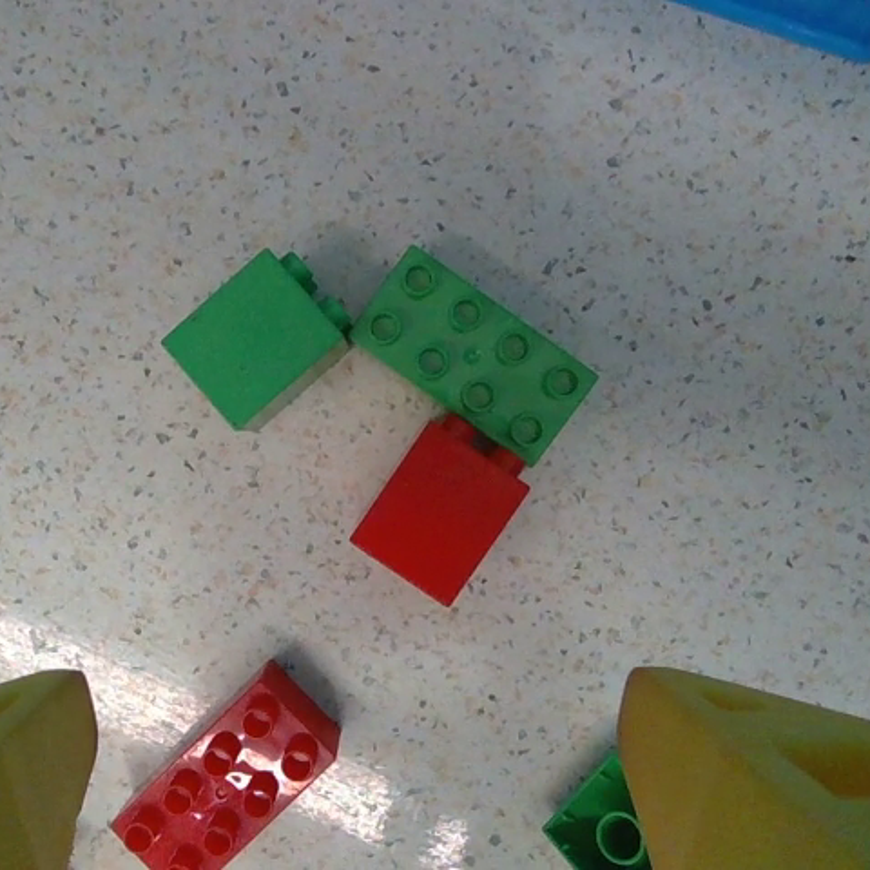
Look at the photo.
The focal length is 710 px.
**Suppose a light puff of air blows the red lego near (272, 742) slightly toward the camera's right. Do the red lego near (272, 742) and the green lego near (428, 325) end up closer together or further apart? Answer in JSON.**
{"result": "closer together"}

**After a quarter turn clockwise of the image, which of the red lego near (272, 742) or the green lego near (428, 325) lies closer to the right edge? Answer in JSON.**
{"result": "the green lego"}

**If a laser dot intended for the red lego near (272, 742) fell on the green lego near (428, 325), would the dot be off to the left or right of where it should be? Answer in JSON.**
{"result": "right"}

